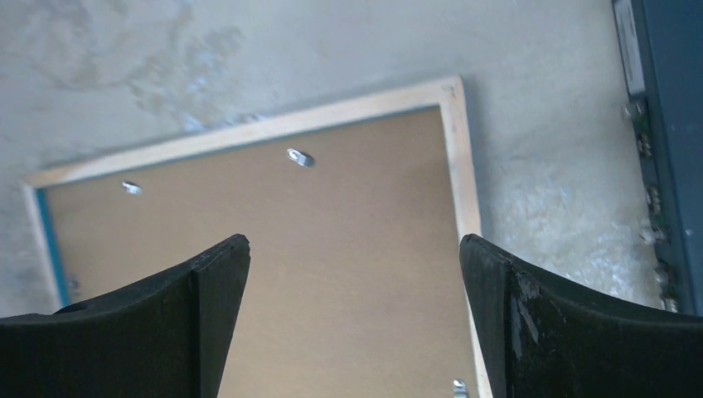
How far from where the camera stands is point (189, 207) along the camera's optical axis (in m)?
0.324

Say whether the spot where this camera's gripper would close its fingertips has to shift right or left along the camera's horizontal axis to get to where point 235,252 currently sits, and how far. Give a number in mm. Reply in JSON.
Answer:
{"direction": "left", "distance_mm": 44}

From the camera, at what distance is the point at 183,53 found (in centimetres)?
30.4

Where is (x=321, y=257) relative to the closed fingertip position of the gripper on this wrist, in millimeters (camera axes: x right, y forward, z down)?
(-28, 137, 26)

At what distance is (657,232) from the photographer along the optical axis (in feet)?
0.670

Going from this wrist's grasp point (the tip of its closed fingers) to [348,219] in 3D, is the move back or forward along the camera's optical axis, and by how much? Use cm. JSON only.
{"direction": "forward", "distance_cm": 12.4}

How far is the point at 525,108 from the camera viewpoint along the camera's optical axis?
0.739 ft

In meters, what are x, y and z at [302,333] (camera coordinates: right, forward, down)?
(-0.047, 0.302, 0.108)

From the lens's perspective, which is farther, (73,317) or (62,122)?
(62,122)

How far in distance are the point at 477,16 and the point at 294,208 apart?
187mm

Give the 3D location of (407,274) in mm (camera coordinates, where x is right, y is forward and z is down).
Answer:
(36, 265, 51)

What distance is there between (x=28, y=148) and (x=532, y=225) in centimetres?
50.2

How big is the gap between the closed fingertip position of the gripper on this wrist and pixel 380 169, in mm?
120

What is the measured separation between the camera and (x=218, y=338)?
0.385ft

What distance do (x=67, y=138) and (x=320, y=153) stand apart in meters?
0.285

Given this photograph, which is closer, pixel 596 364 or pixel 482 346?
pixel 596 364

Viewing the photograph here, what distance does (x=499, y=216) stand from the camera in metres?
0.238

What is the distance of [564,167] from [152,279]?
0.743 ft

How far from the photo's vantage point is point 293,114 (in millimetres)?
278

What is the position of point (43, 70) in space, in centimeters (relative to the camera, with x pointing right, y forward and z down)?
(-32.1, 36.3, -13.7)

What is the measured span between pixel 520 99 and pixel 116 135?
1.161ft

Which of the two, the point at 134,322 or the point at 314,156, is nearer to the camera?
the point at 134,322

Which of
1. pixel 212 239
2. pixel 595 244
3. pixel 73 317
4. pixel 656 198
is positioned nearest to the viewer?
pixel 73 317

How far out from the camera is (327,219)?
0.918ft

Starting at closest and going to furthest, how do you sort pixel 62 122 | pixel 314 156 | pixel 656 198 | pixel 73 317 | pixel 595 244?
pixel 73 317
pixel 656 198
pixel 595 244
pixel 314 156
pixel 62 122

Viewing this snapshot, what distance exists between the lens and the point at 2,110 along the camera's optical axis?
392 millimetres

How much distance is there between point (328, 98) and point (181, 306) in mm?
205
